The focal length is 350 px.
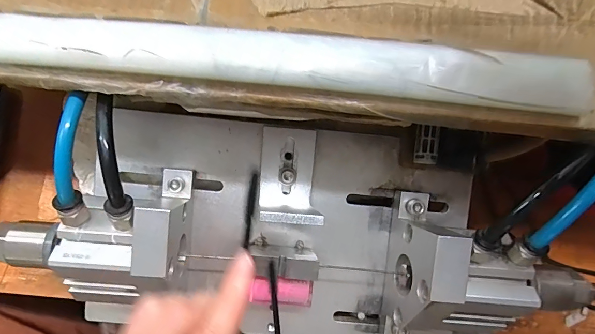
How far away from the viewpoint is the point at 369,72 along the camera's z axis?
0.167m

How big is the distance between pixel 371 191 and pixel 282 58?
0.438ft

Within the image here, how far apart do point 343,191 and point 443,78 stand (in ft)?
0.369

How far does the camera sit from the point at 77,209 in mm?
179

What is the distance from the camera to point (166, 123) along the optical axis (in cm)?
24.5

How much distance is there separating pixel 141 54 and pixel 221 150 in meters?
0.101

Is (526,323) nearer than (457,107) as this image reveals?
No

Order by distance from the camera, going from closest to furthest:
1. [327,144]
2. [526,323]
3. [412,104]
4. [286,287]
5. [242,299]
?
[242,299], [412,104], [286,287], [327,144], [526,323]

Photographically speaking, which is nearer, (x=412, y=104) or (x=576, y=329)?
(x=412, y=104)

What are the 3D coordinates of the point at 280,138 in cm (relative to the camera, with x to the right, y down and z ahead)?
(-1.3, -2.0, 24.8)

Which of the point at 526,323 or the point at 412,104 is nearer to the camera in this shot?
the point at 412,104

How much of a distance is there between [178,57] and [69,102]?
0.066 m

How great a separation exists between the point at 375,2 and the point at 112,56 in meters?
0.139

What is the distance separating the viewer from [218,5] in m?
0.187

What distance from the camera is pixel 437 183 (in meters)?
0.267

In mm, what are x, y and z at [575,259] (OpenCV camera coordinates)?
(234, 79, 315)

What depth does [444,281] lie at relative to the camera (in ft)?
0.652

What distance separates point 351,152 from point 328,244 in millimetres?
70

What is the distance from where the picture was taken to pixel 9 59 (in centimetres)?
16.0

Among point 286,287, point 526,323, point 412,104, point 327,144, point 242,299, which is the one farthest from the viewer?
point 526,323

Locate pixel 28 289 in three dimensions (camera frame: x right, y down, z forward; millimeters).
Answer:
(-220, 100, 260)

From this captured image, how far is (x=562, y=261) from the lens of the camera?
0.318 m

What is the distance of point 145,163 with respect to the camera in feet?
0.796
